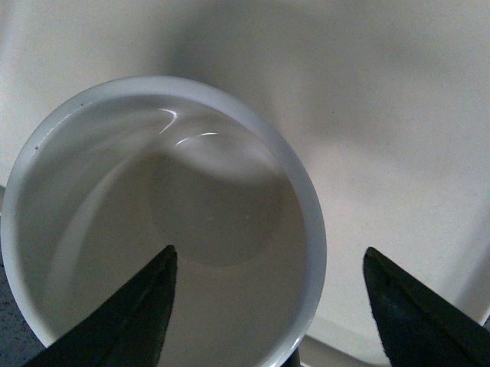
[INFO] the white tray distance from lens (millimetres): 150
